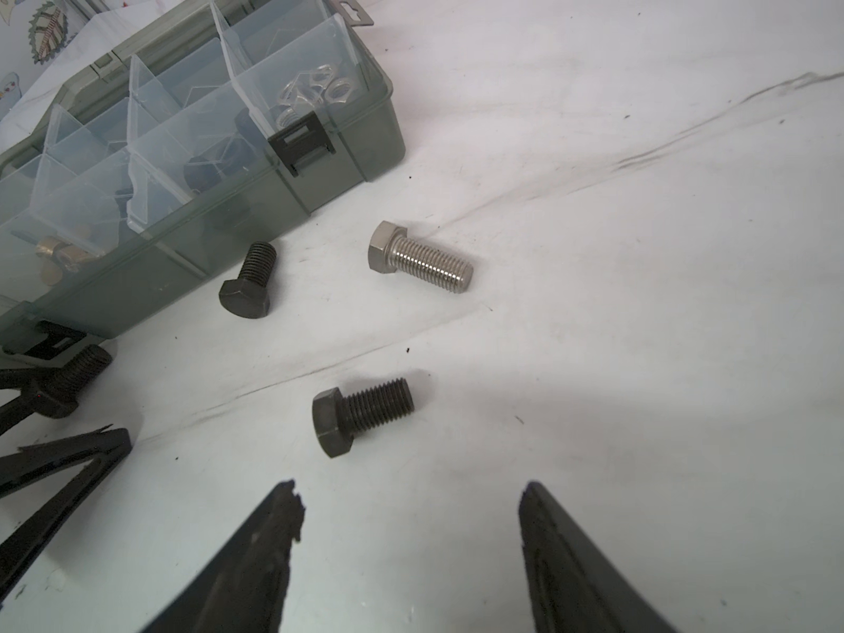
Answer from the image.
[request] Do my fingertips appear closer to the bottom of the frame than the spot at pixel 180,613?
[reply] No.
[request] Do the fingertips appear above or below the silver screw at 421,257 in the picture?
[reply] Below.
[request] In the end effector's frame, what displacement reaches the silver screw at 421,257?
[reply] Right: 1.0 centimetres; up: 2.8 centimetres; forward: 9.8 centimetres.
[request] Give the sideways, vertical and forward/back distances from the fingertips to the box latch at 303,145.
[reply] Left: 4.9 centimetres; up: 7.1 centimetres; forward: 13.3 centimetres.
